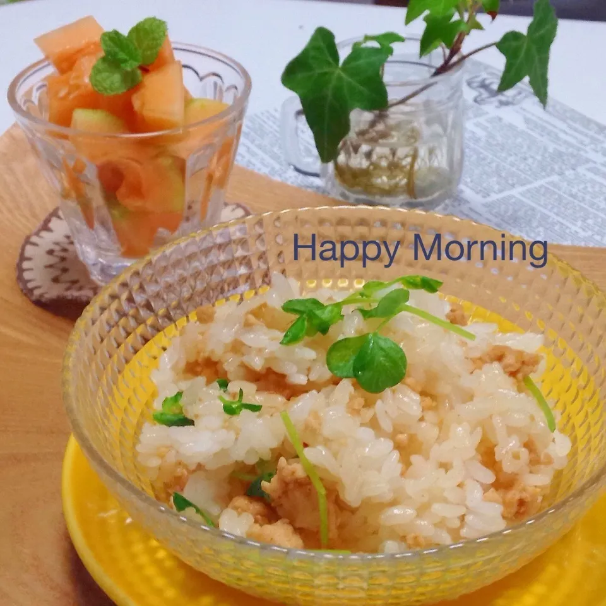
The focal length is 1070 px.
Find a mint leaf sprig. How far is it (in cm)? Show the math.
Pixel: (127, 56)
Edges: (95, 89), (161, 19)
Size in the image = √((161 − 95)² + (89 − 19)²) = 96 px
Actual size ≈ 3.5 cm
Distance = focal length × actual size / size in the image = 1070 × 3.5 / 96 = 39.0 cm
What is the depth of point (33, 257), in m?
0.424
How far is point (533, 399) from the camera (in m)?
0.329
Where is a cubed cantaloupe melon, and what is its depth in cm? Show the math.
Pixel: (71, 91)
Edges: (53, 123), (93, 55)
Size in the image = √((93 − 53)² + (123 − 55)²) = 79 px
Actual size ≈ 3.0 cm
Distance = focal length × actual size / size in the image = 1070 × 3.0 / 79 = 40.6 cm
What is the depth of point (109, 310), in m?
0.335
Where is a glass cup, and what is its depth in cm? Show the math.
Pixel: (137, 166)
Edges: (59, 196), (243, 117)
Size in the image = √((243 − 59)² + (196 − 117)²) = 200 px
Actual size ≈ 7.6 cm
Distance = focal length × actual size / size in the image = 1070 × 7.6 / 200 = 40.7 cm
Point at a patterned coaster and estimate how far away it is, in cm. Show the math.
Pixel: (64, 266)
Edges: (18, 281), (245, 207)
Size in the image = √((245 − 18)² + (281 − 207)²) = 239 px
Actual size ≈ 9.3 cm
Distance = focal length × actual size / size in the image = 1070 × 9.3 / 239 = 41.6 cm
